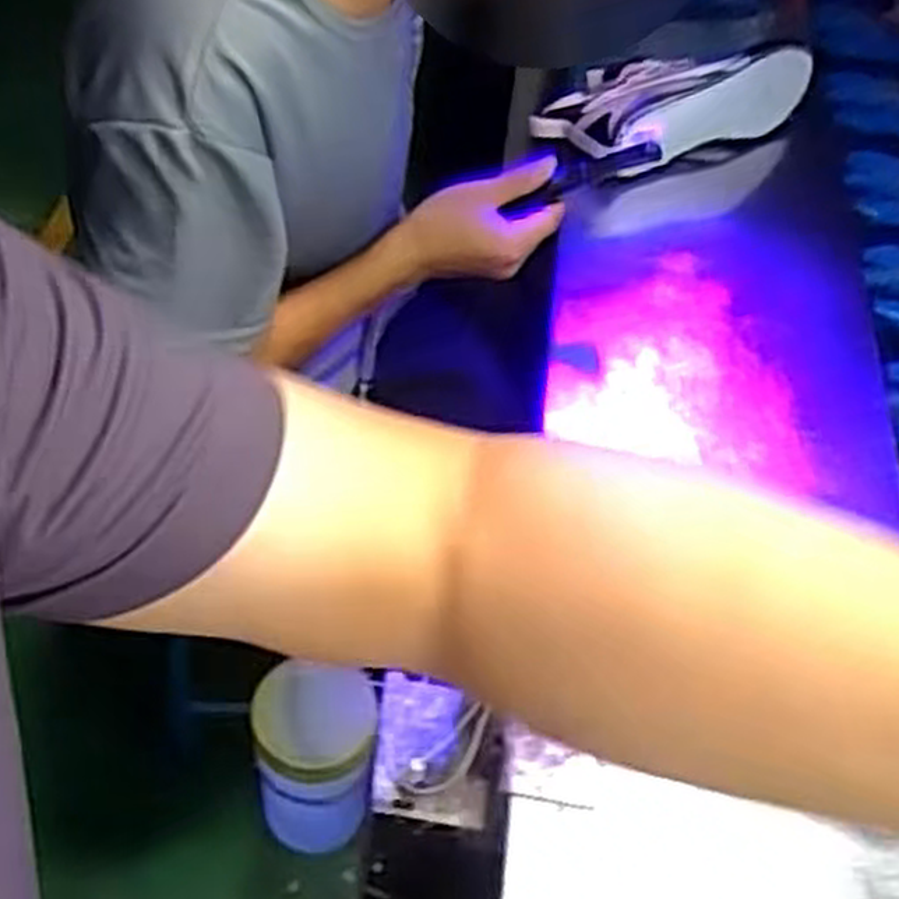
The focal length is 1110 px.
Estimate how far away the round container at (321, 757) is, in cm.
69.0
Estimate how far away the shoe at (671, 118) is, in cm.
97.2
